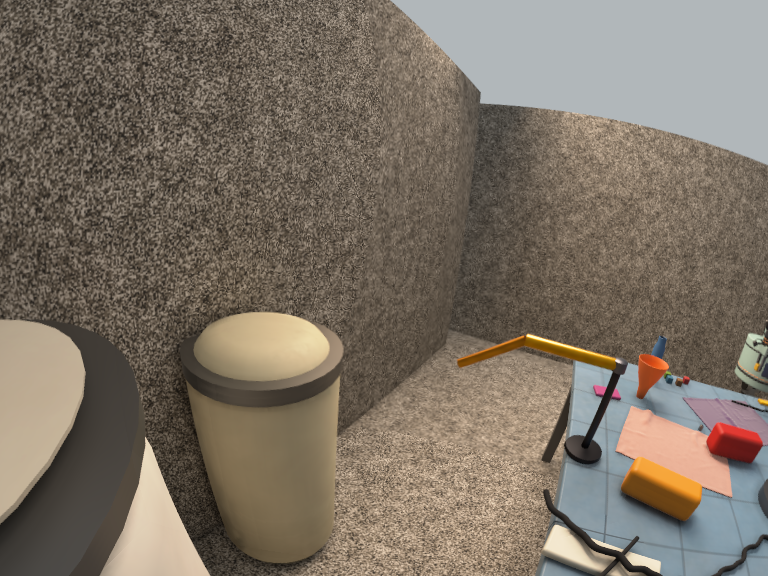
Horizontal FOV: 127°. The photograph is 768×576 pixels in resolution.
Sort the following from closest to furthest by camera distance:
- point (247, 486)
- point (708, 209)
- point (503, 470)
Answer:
point (247, 486) → point (503, 470) → point (708, 209)

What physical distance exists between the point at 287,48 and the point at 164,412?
1.244m

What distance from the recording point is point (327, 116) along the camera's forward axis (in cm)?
120.2

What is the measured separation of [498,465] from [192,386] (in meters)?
1.650

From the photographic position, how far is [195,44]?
67.3 centimetres

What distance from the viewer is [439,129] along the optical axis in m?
2.063

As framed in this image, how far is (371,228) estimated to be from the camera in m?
1.667

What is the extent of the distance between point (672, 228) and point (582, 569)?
117.91 inches

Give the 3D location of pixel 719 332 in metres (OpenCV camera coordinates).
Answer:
(3.116, 0.413, 2.114)

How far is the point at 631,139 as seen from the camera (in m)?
2.300

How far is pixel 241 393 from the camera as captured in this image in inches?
28.99

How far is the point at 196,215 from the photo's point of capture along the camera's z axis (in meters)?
0.862

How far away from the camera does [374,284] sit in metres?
1.821

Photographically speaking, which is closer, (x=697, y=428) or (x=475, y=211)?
(x=697, y=428)

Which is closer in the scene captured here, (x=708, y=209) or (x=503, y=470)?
(x=503, y=470)

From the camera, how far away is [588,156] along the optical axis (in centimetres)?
255.1

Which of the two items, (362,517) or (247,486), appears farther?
(362,517)

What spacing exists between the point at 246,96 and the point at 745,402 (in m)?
2.545

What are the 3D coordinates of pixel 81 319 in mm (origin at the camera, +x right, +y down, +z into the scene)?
(-741, 77, 616)

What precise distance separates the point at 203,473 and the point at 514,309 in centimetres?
294.6

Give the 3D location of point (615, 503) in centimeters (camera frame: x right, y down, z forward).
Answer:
(60.0, 55.8, 63.1)

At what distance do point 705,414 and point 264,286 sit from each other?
189.7cm

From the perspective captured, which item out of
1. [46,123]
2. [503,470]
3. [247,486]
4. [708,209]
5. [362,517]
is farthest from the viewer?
[708,209]
